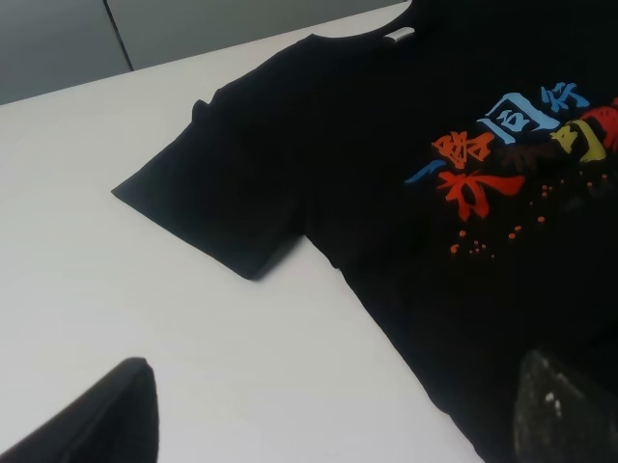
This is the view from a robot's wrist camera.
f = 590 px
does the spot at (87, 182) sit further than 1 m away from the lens no
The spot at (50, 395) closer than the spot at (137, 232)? yes
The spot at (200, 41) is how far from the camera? 0.801 m
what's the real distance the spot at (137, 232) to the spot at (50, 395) 0.155 m
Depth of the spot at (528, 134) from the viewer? 0.541 m
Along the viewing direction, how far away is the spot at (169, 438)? 0.400 m
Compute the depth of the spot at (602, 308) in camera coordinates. 0.431 m
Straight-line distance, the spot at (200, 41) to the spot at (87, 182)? 0.321 m
